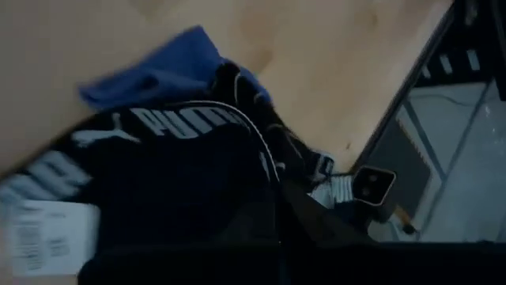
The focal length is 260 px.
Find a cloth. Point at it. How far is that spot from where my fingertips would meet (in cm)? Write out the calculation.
Where the fingertips would meet: pixel (278, 189), depth: about 11.0 cm
Cloth: pixel (172, 74), depth: about 18.0 cm
Ahead = object depth - fingertip depth = 18.0 - 11.0 = 7.0 cm
Right of the fingertips: about -6.8 cm
Down from the fingertips: about -6.8 cm
Straight-line distance = sqrt(ahead^2 + right^2 + down^2) = sqrt(7.0^2 + (-6.8)^2 + (-6.8)^2) = 11.9 cm
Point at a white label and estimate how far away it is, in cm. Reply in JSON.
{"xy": [53, 228], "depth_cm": 15.4}
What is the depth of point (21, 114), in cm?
14.7
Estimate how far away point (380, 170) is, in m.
0.278
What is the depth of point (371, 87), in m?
0.311
